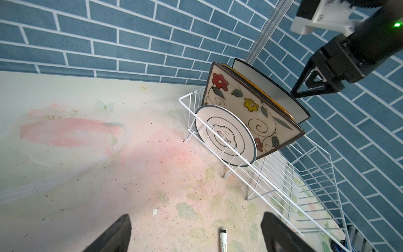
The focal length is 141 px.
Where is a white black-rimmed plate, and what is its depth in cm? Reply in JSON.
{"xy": [268, 87], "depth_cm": 33.1}
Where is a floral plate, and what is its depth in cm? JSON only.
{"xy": [251, 109], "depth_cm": 30.2}
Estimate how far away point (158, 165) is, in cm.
34.2
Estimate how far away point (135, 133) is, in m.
0.367
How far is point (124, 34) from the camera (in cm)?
40.1
